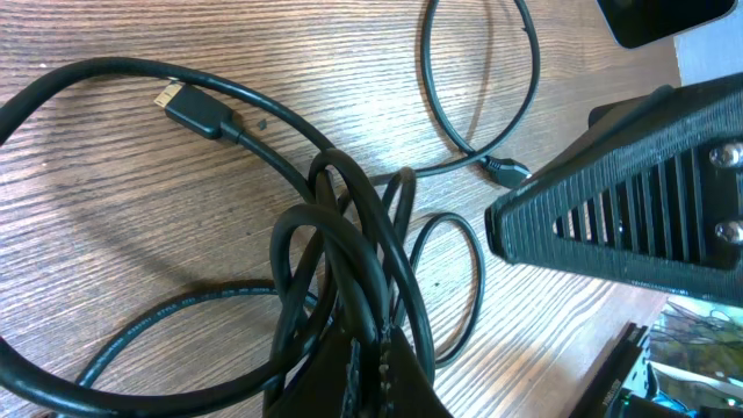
To bring the connector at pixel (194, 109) to the small plug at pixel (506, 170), is the motion to the right or to the left in the image? Answer in JSON.
Answer: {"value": "right"}
To end up at the small plug, does the connector have to move farther from the camera or closer to it? Answer in JSON.
Answer: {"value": "farther"}
Is the connector less than 3 cm in width? Answer in JSON.
Answer: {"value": true}
